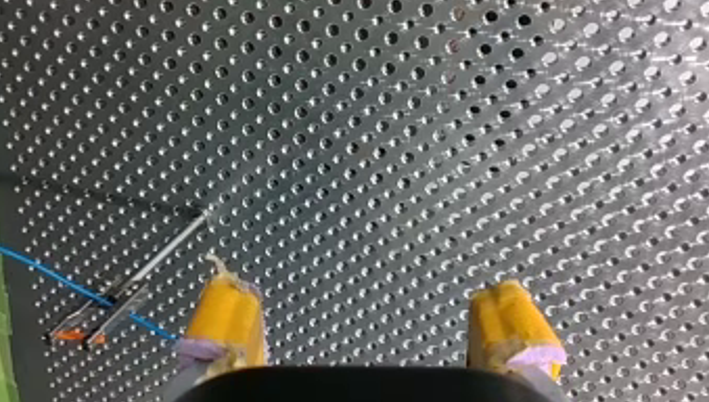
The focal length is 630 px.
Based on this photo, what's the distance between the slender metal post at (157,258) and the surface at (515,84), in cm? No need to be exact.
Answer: 27cm
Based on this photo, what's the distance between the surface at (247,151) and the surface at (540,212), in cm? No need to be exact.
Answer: 22cm
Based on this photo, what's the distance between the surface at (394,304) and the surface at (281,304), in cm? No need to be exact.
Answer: 10cm
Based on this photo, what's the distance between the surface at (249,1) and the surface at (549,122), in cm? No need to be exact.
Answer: 21cm
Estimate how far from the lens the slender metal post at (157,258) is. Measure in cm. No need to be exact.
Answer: 44cm
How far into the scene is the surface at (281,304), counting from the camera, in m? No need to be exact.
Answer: 0.53m
